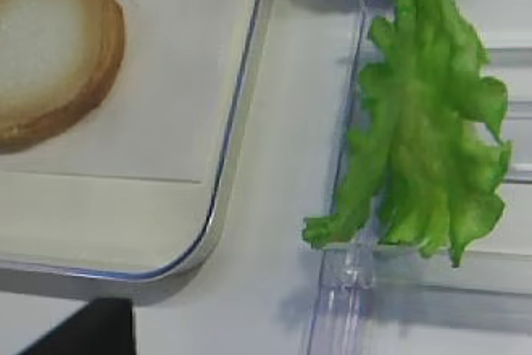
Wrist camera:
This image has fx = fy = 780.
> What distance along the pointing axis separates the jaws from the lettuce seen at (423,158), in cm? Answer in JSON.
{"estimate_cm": 14.0}
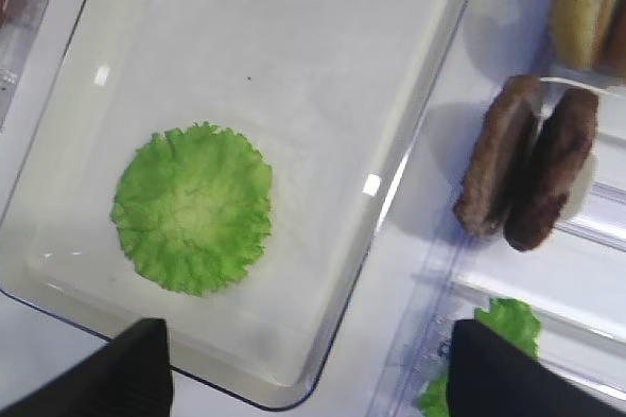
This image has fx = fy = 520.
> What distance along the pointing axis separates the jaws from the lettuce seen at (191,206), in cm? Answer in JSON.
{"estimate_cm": 23.0}
